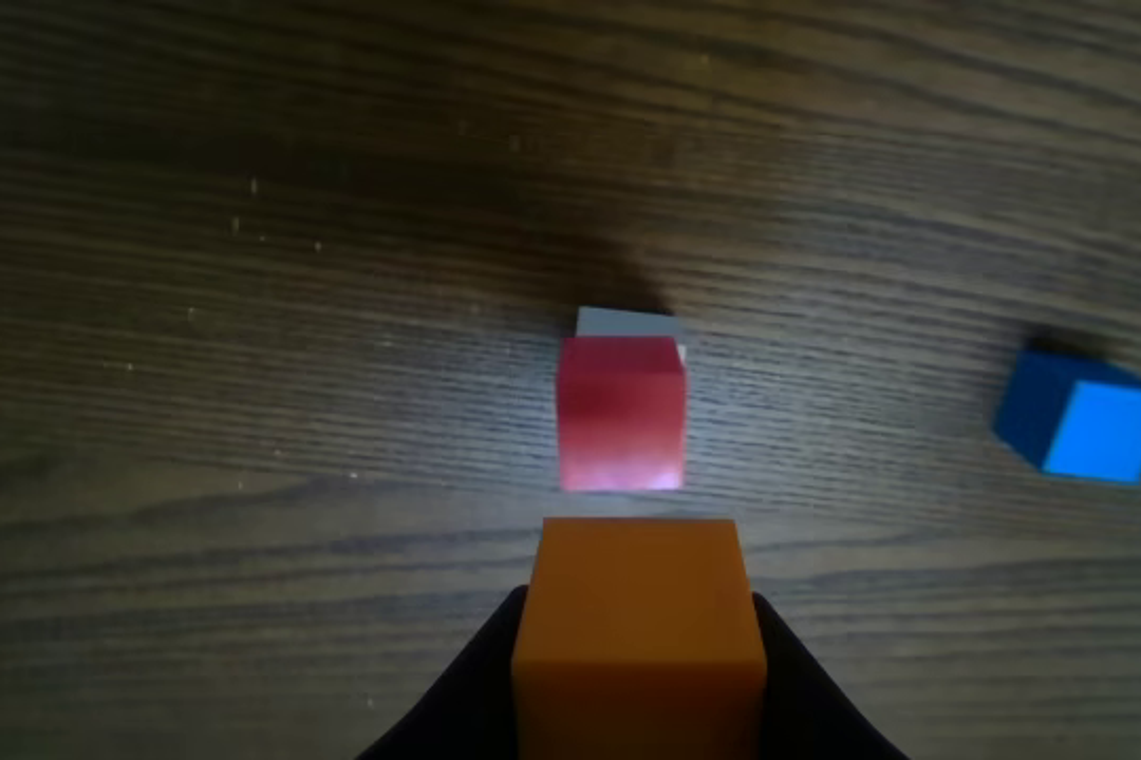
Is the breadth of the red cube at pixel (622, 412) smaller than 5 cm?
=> yes
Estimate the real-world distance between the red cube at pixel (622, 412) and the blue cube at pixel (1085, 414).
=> 11.8 cm
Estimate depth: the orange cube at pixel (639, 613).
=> 7.3 cm
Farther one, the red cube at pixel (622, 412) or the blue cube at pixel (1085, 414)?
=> the blue cube
